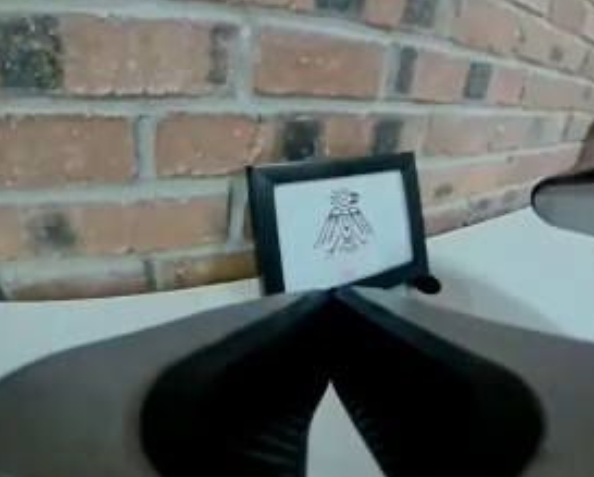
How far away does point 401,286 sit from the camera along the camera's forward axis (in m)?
0.289

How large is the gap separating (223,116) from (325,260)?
13.0 cm

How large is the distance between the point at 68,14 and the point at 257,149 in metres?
0.147

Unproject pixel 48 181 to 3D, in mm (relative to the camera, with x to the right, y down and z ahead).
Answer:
(-159, -26, 186)

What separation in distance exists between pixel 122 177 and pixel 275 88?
118mm

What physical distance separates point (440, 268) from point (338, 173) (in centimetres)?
14.8

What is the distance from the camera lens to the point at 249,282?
0.918 ft

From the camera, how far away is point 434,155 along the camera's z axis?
313mm

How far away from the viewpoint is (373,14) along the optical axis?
195mm

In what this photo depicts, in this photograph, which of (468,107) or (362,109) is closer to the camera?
(362,109)

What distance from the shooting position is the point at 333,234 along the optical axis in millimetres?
257

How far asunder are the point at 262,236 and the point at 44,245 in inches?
6.08

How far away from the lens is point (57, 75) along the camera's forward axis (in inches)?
5.91

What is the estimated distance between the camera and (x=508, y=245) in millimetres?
353

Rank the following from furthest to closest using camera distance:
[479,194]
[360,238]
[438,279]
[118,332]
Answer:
[479,194] → [438,279] → [360,238] → [118,332]

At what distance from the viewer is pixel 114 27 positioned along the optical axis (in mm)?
146

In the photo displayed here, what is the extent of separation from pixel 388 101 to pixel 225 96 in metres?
0.137

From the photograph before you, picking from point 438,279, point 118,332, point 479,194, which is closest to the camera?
point 118,332

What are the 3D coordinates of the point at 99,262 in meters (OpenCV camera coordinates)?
(-0.146, 0.024, 0.235)

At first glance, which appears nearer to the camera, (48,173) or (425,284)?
(48,173)

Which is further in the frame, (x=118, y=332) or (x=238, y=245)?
(x=238, y=245)

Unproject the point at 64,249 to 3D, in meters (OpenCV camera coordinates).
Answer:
(-0.165, 0.016, 0.218)

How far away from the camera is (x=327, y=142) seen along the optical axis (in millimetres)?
249
